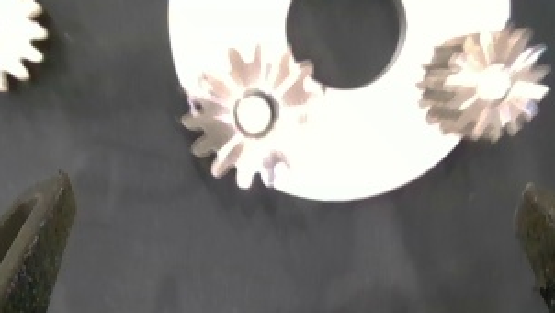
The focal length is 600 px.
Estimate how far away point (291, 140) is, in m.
0.231
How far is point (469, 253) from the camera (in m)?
0.274
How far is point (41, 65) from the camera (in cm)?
22.3
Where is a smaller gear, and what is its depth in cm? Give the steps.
Pixel: (480, 87)
Endpoints: (474, 34), (496, 138)
Size in pixels = sqrt((496 - 474)^2 + (138 - 34)^2) = 106 px
Physical size: about 4.0 cm
Distance = focal length * physical size / size in pixels = 600 * 4.0 / 106 = 22.6 cm
